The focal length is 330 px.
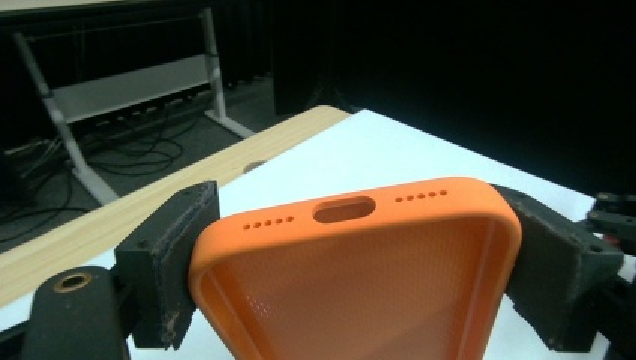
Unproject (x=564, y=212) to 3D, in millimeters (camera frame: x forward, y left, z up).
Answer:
(406, -310, -40)

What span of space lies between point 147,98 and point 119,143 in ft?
1.01

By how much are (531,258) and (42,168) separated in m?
1.93

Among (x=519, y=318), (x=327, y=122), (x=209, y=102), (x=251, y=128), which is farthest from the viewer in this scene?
(x=209, y=102)

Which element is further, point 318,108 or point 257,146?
point 318,108

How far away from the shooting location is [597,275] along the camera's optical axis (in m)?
0.06

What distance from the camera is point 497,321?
293 millimetres

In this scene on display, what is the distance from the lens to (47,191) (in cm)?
137.4

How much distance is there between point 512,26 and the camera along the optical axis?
90.2cm

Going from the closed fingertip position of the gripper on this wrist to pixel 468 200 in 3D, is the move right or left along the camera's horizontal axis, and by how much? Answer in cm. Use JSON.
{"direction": "right", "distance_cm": 2.2}

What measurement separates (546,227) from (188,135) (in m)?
1.86

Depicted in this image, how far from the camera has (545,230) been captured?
0.227ft

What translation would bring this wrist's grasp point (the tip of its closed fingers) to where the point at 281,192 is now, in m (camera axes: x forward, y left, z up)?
(0.302, 0.056, -0.009)

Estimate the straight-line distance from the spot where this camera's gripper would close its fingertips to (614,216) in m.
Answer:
0.29

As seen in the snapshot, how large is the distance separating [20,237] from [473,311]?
5.195ft

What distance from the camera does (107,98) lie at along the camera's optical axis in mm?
1432

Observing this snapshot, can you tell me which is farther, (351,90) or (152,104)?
(152,104)

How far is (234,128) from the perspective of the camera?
1795 mm

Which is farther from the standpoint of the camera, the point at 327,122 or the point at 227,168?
the point at 327,122

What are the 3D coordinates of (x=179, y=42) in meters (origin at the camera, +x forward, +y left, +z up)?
(1.760, 0.755, 0.747)

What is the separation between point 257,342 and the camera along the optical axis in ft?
0.31

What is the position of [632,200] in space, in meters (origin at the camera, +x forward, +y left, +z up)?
(0.270, -0.262, -0.017)

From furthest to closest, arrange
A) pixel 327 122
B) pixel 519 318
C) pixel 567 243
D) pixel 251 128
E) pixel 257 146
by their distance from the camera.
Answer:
pixel 251 128
pixel 327 122
pixel 257 146
pixel 519 318
pixel 567 243

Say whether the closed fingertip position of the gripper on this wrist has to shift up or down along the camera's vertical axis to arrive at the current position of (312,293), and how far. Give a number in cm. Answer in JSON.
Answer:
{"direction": "down", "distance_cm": 2.1}

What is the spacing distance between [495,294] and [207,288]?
0.07 m

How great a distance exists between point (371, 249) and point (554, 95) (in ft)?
3.41

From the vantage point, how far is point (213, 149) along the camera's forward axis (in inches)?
65.85
